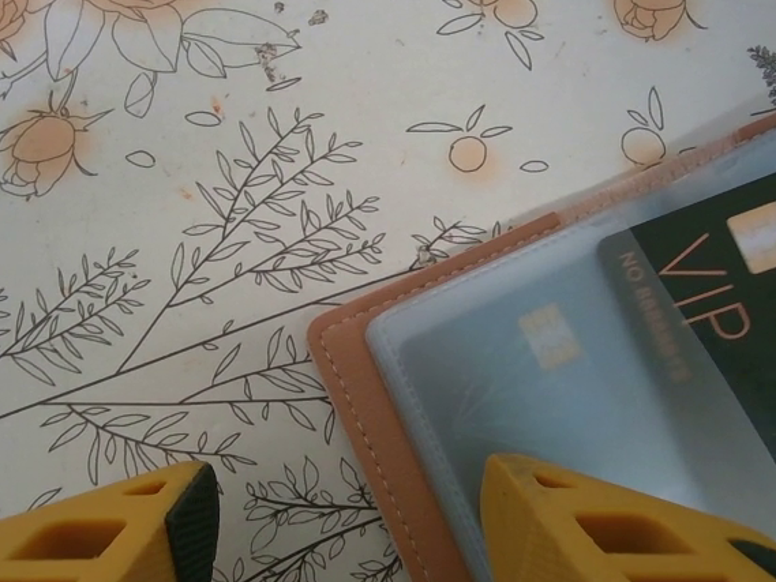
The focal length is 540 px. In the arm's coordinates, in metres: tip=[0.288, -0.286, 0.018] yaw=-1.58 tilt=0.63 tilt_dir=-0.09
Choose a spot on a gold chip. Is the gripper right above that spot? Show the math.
Gold chip: at (548, 333)
Spot straight below the gripper: (345, 475)
Error right in the picture ≈ 0.039 m
Error up in the picture ≈ 0.026 m
Picture right, in the arm's axes = (cos(yaw), sin(yaw)) = (cos(-1.58), sin(-1.58)) = (-0.009, -1.000)
Picture up, in the arm's axes = (-sin(yaw), cos(yaw)) = (1.000, -0.009)
Move = error right × picture right + error up × picture up = 0.039 × (-0.009, -1.000) + 0.026 × (1.000, -0.009) = (0.026, -0.039) m
New position = tip + move = (0.288, -0.286) + (0.026, -0.039) = (0.314, -0.325) m
Length of the move = √(0.026² + (-0.039)²) = 0.047 m
Lined up (within 0.02 m)? 0.047 ≥ 0.02, so no
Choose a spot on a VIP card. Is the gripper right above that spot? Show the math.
VIP card: at (713, 300)
Spot straight below the gripper: (345, 475)
Error right in the picture ≈ 0.068 m
Error up in the picture ≈ 0.032 m
Picture right, in the arm's axes = (cos(yaw), sin(yaw)) = (cos(-1.58), sin(-1.58)) = (-0.009, -1.000)
Picture up, in the arm's axes = (-sin(yaw), cos(yaw)) = (1.000, -0.009)
Move = error right × picture right + error up × picture up = 0.068 × (-0.009, -1.000) + 0.032 × (1.000, -0.009) = (0.031, -0.068) m
New position = tip + move = (0.288, -0.286) + (0.031, -0.068) = (0.319, -0.354) m
Length of the move = √(0.031² + (-0.068)²) = 0.075 m
Lined up (within 0.02 m)? 0.075 ≥ 0.02, so no
